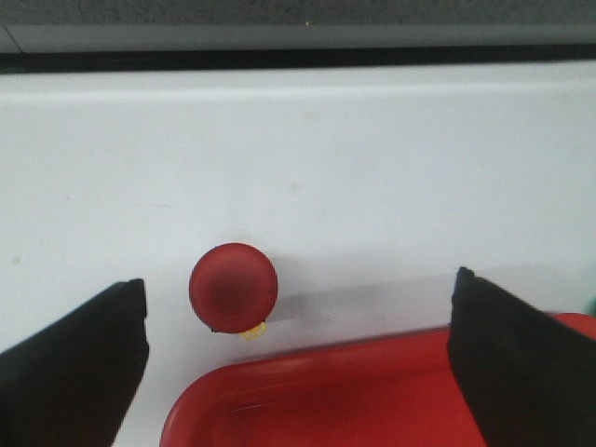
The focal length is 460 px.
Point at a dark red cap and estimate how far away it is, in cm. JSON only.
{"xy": [233, 288], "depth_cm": 19.9}
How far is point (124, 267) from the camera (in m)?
0.265
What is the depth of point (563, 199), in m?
0.322
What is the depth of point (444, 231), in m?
0.302
